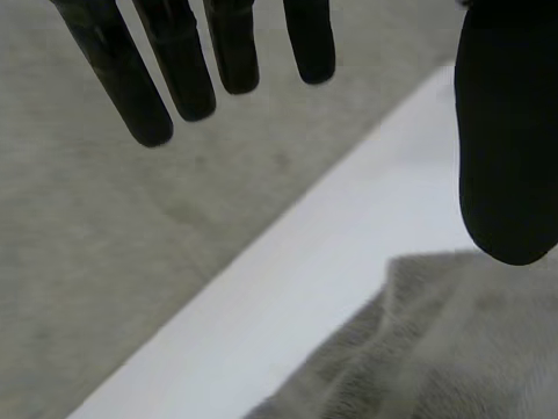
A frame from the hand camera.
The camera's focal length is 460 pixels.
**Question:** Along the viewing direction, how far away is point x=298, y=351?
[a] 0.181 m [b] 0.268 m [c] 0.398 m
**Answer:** c

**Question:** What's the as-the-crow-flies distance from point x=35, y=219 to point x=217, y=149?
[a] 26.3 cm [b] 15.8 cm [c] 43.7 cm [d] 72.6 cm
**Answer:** a

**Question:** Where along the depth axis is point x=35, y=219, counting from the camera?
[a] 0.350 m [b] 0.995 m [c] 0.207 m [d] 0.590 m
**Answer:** d

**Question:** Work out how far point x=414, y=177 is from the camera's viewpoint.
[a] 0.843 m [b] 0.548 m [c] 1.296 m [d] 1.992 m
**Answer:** b

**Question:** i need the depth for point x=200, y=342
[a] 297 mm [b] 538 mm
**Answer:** b

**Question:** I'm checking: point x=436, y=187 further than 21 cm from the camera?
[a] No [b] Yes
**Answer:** b

